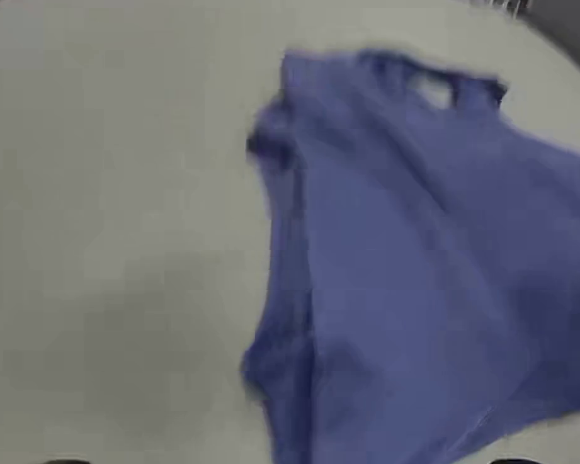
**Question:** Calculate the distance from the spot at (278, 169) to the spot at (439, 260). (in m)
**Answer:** 0.145 metres

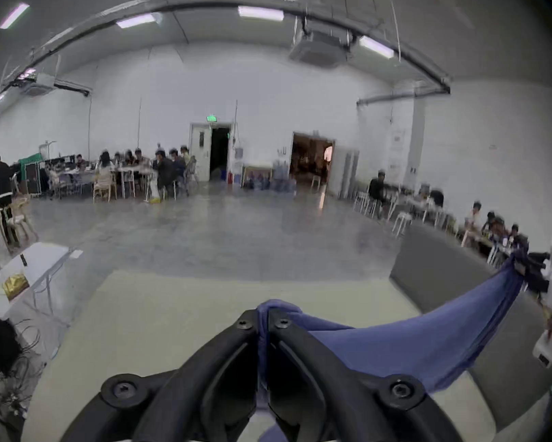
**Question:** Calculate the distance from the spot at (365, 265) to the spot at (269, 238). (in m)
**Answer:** 1.511 metres

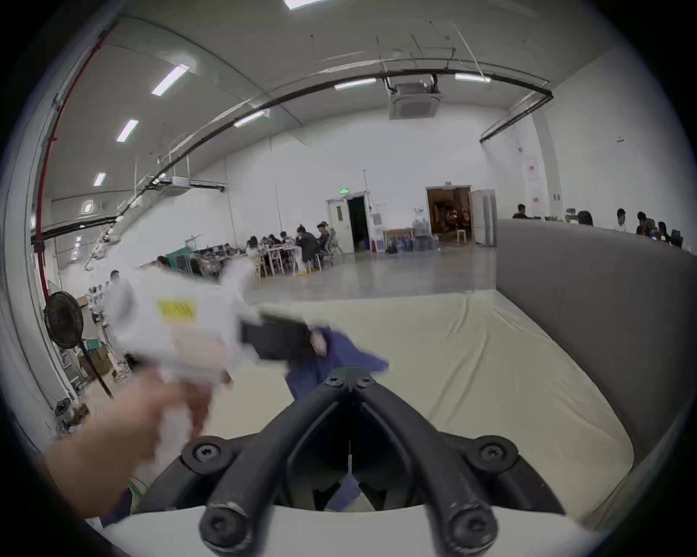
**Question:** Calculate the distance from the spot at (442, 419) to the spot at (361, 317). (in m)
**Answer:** 0.824 metres

